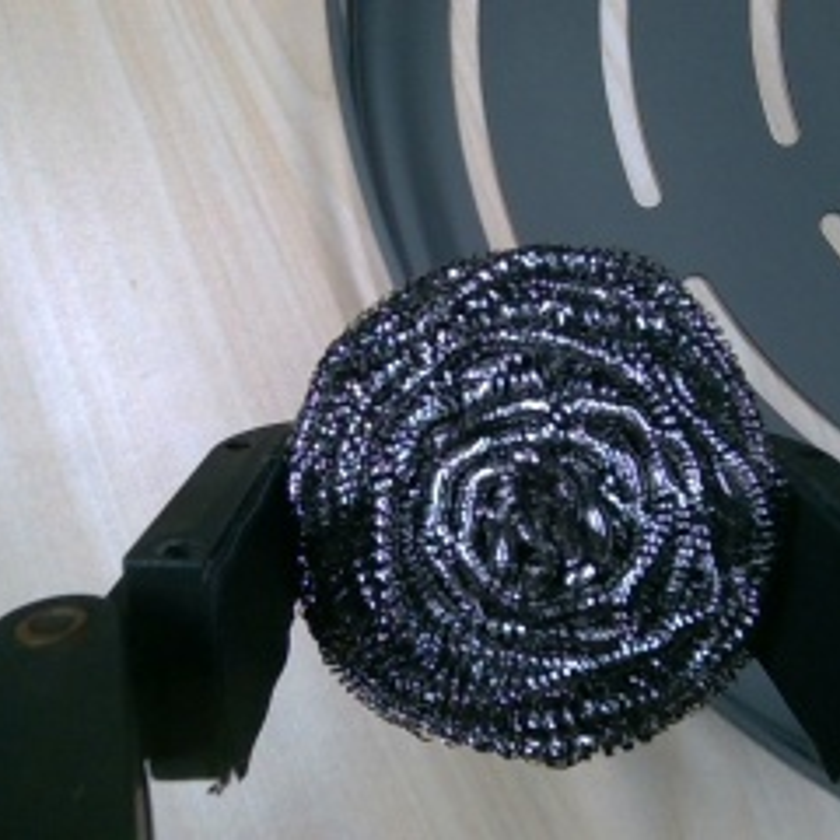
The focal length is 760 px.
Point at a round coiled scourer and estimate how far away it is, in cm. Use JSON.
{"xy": [537, 484], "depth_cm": 7.0}
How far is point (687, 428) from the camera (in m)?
0.071
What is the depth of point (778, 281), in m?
0.197
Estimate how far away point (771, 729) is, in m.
0.186
